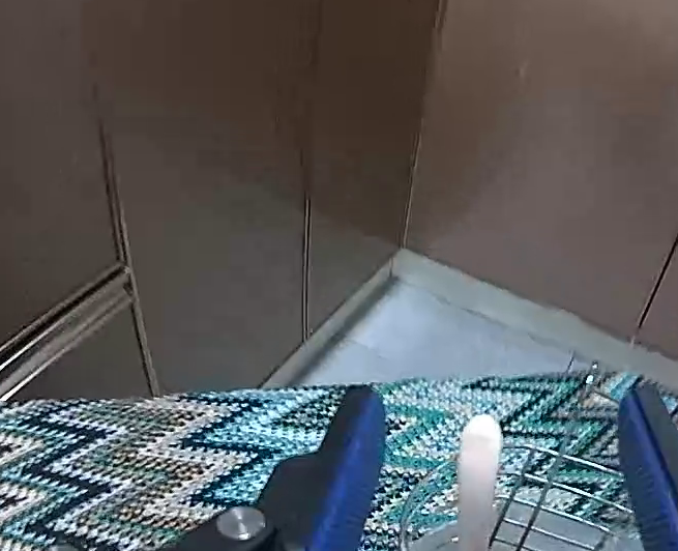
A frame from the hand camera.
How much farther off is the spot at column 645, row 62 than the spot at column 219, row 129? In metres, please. approx. 0.148 metres
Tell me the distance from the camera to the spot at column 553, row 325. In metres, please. approx. 1.059 metres
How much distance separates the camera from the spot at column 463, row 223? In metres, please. approx. 1.054 metres
